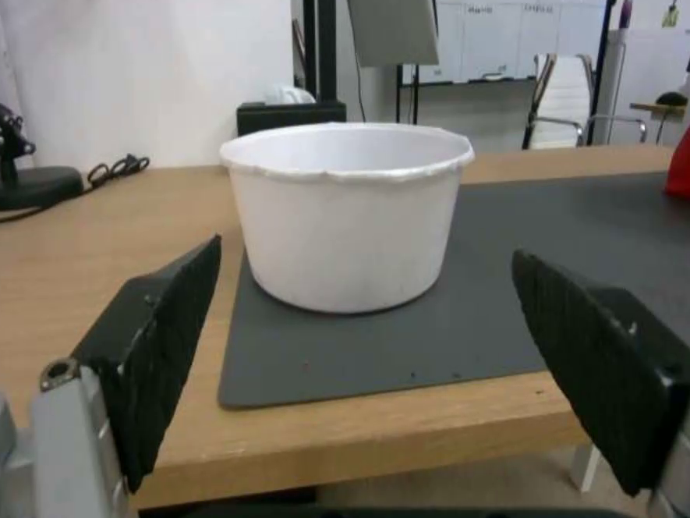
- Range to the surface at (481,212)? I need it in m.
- 0.505 m
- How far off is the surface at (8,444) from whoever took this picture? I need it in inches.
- 2.7 in
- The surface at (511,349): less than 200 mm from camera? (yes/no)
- no
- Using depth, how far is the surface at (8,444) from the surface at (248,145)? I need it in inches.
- 13.1 in
